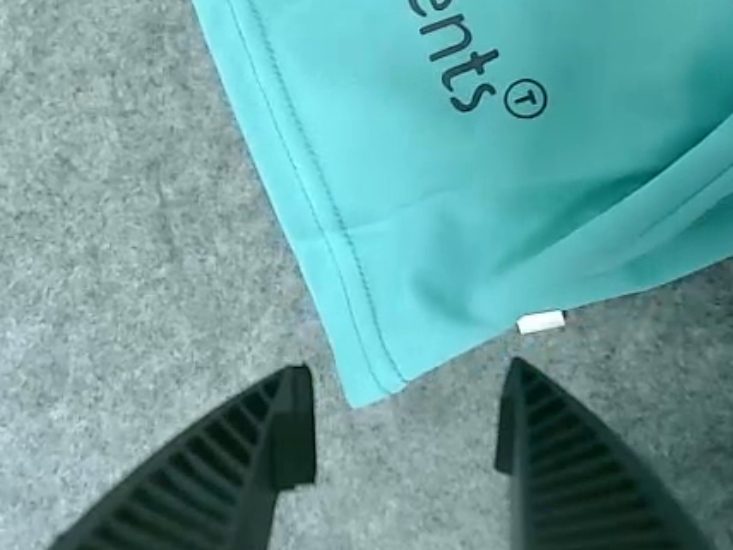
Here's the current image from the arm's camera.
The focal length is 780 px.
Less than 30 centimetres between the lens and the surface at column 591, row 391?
yes
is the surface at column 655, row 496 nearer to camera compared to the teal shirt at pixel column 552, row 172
yes
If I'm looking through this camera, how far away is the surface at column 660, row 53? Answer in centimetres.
Roughly 21.2 centimetres from the viewpoint.
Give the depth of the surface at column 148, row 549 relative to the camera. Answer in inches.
Maybe 3.6 inches.
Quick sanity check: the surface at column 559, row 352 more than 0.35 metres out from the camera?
no
